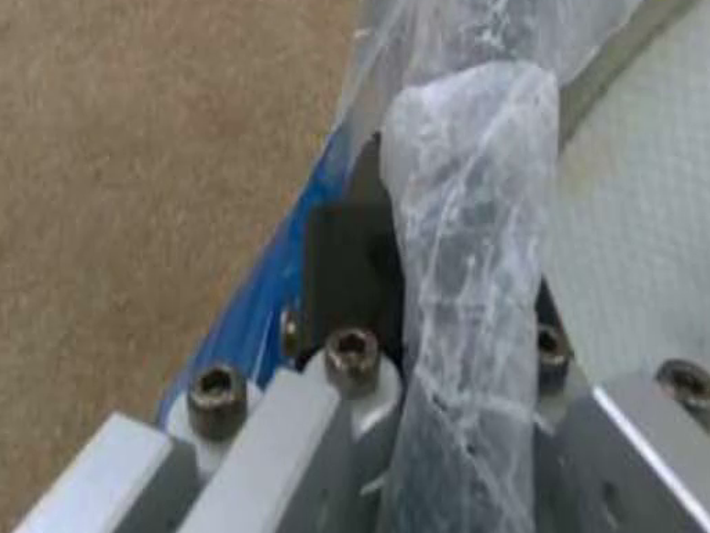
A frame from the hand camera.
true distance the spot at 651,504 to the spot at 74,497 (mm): 64
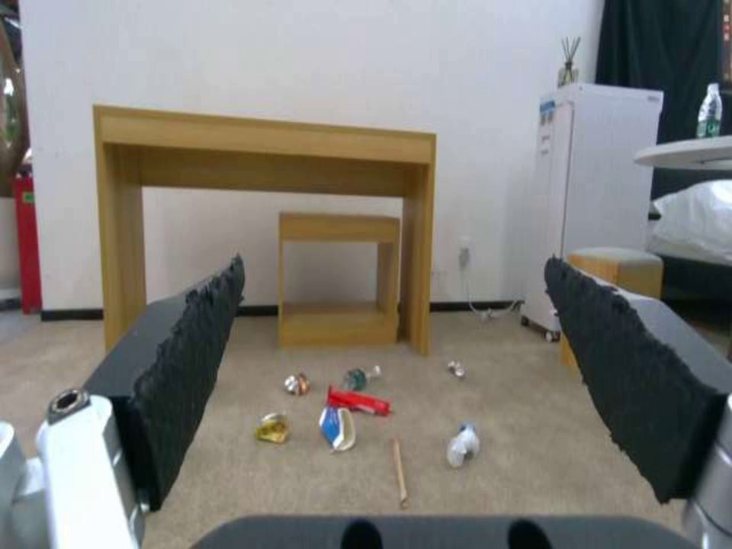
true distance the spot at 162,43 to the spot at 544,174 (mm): 2094
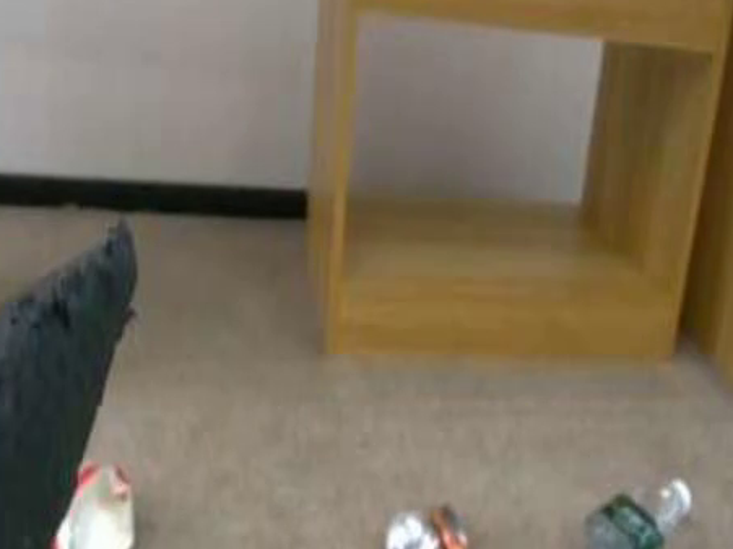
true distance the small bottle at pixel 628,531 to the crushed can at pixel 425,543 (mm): 222
